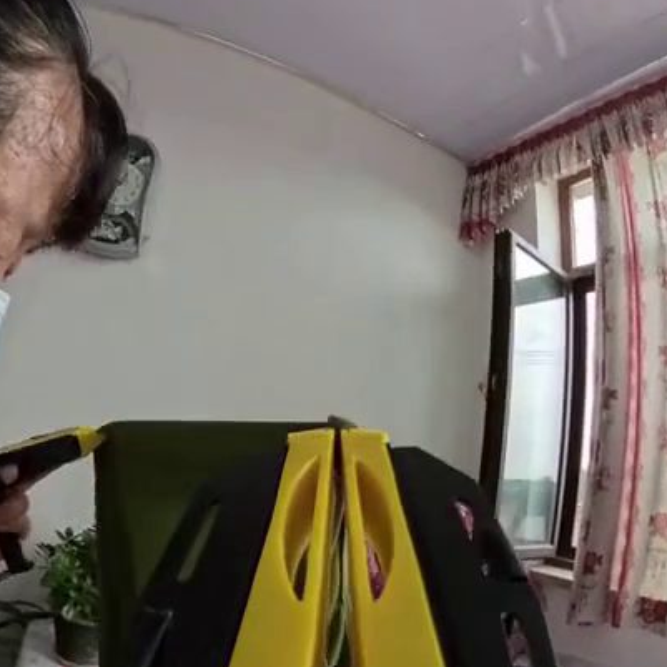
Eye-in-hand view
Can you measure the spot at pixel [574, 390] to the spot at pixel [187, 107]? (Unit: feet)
9.3 feet
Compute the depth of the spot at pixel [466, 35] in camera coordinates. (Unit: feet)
8.0 feet
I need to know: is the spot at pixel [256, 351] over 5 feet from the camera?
Yes
